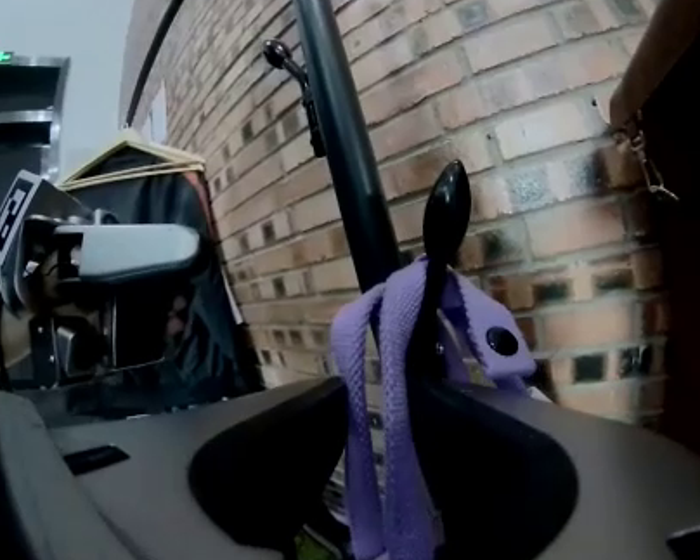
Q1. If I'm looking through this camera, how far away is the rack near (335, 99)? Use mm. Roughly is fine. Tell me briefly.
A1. Depth: 119 mm.

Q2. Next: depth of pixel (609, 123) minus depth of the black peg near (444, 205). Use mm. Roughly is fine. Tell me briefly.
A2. Something like 67 mm.

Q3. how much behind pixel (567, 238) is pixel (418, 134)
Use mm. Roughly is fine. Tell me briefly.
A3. Close to 76 mm.

